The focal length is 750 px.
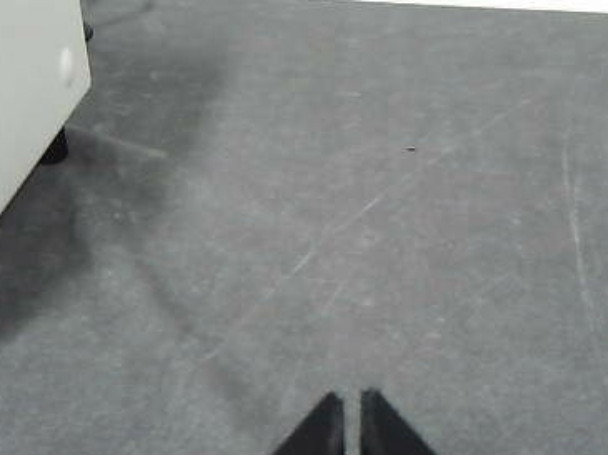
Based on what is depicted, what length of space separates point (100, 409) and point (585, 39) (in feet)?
1.70

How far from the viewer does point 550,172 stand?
423mm

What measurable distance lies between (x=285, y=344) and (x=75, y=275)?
0.327 feet

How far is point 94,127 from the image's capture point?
44.8 centimetres

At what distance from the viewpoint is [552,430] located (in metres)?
0.26

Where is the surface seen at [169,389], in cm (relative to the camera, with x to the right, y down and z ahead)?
(-4.9, 5.9, 27.7)

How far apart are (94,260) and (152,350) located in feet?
0.22

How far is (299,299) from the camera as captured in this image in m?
0.32

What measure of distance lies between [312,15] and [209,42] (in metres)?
0.11

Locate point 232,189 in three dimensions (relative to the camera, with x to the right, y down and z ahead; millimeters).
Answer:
(-37, -20, 397)

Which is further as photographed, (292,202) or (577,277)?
(292,202)

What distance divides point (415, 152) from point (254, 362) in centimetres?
19.7

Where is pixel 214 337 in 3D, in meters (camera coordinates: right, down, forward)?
(-0.036, 0.044, 0.300)

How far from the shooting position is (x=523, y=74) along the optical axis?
548mm

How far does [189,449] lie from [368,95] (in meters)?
0.31

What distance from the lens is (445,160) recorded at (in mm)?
430

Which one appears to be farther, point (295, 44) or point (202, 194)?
point (295, 44)

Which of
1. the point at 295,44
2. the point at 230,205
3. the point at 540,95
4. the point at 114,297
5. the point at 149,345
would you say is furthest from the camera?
the point at 295,44

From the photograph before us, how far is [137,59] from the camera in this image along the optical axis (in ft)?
1.77

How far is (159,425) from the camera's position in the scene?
0.26 metres

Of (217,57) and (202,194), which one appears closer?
(202,194)

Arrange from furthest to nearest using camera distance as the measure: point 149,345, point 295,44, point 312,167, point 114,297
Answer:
point 295,44, point 312,167, point 114,297, point 149,345

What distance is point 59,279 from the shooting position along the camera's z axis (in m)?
0.33
